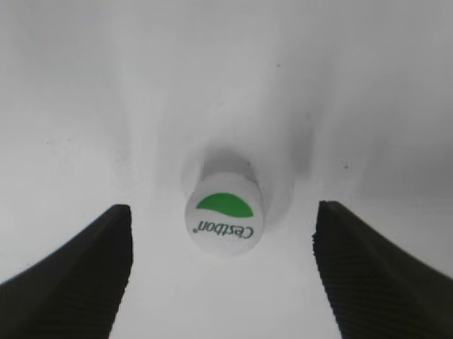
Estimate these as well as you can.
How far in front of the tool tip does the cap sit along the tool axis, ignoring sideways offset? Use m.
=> 0.007
